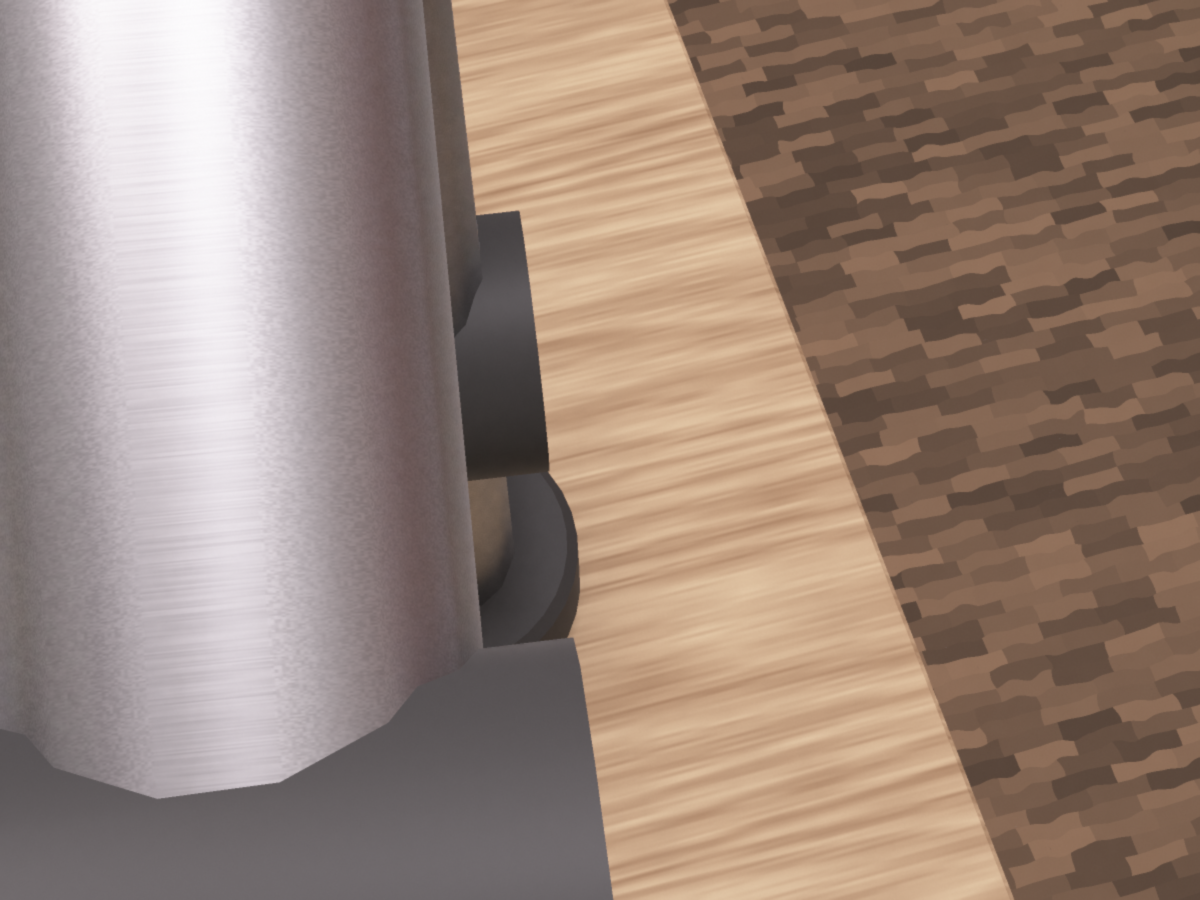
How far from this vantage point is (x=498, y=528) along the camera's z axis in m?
0.841

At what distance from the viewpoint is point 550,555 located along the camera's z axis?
0.879m

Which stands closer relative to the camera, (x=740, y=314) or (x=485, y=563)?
(x=485, y=563)

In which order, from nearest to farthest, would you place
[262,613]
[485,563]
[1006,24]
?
[262,613] < [485,563] < [1006,24]

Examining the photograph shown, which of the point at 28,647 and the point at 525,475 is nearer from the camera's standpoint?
the point at 28,647

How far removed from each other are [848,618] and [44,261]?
0.631 meters

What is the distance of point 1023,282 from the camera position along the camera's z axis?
6.533ft

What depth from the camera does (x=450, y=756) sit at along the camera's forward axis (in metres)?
0.289

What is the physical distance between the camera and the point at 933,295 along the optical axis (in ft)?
6.517

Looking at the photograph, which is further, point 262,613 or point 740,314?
point 740,314

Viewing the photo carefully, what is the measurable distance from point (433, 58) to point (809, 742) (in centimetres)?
34.5

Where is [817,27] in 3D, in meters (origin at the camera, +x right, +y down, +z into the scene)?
(0.201, -0.390, 2.144)

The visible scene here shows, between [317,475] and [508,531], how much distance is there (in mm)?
562

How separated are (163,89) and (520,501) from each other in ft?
1.951

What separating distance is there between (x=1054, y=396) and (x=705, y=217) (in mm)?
986

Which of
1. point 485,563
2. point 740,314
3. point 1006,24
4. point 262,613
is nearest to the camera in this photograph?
point 262,613

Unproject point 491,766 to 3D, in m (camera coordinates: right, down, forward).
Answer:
(-0.013, 0.039, 0.287)

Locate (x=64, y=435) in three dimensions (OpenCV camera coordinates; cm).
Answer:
(-6.9, -0.2, 29.8)

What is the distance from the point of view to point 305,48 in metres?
0.308

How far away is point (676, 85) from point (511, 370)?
0.348m

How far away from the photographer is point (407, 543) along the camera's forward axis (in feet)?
1.000

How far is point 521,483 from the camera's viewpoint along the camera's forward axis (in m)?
0.896

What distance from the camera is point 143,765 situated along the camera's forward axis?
288 millimetres
